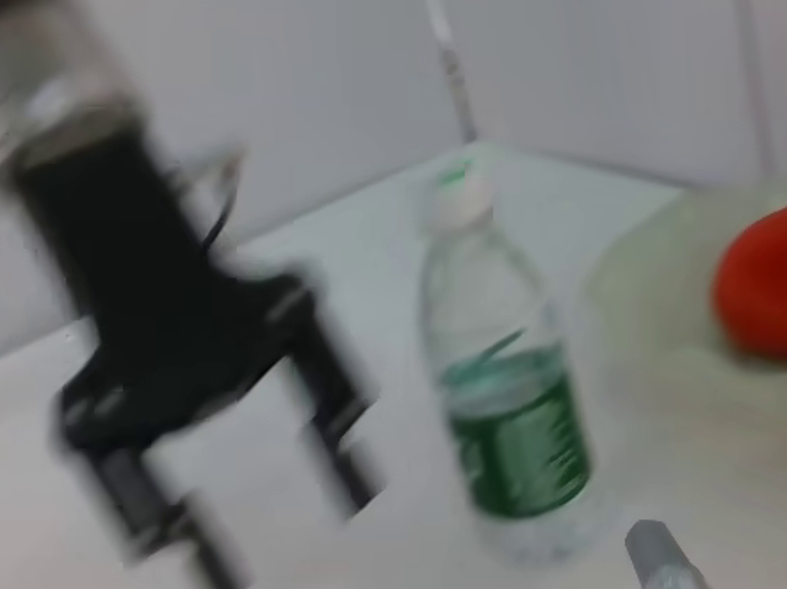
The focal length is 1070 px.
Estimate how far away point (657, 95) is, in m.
0.818
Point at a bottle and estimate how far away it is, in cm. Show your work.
Position in the image: (490, 324)
Endpoints: (434, 381), (563, 345)
Size in pixels = √((563 − 434)² + (381 − 345)²) = 134 px
Actual size ≈ 5.7 cm
Depth = focal length × actual size / size in pixels = 1070 × 5.7 / 134 = 45.5 cm
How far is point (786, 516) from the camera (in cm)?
47.0
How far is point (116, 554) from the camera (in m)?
0.589
